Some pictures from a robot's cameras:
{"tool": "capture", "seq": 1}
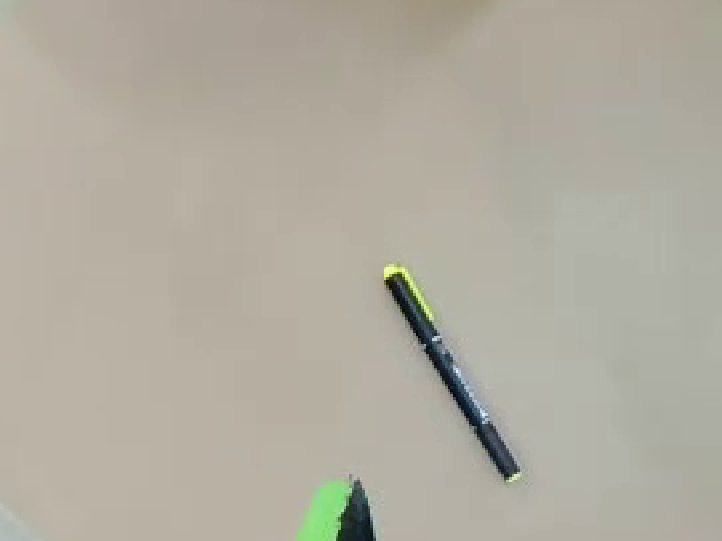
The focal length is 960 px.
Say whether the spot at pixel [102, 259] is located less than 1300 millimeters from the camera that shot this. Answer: Yes
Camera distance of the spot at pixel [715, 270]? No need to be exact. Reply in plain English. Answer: Seen from the camera, the spot at pixel [715, 270] lies at a depth of 527 millimeters.
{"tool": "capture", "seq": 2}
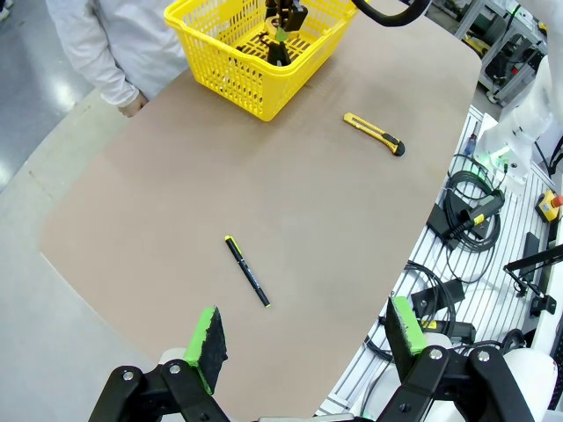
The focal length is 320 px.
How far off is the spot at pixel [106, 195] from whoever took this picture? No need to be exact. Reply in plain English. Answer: Along the camera's viewing axis, the spot at pixel [106, 195] is 516 millimeters out.
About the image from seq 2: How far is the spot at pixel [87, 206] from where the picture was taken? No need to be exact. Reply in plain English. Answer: The camera sees the spot at pixel [87, 206] at a depth of 505 millimeters.
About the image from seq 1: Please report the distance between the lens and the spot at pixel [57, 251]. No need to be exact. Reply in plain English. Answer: In camera coordinates, the spot at pixel [57, 251] has a depth of 555 millimeters.
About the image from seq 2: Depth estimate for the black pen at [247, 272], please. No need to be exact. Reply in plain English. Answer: The black pen at [247, 272] is at a depth of 509 millimeters.
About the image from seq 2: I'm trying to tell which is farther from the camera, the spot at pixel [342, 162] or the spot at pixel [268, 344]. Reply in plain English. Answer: From the camera's viewpoint, the farther of the spot at pixel [342, 162] and the spot at pixel [268, 344] is the spot at pixel [342, 162].
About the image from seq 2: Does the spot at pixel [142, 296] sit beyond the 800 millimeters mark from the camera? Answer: No
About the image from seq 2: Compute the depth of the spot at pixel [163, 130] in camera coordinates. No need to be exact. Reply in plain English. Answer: The depth of the spot at pixel [163, 130] is 567 millimeters.
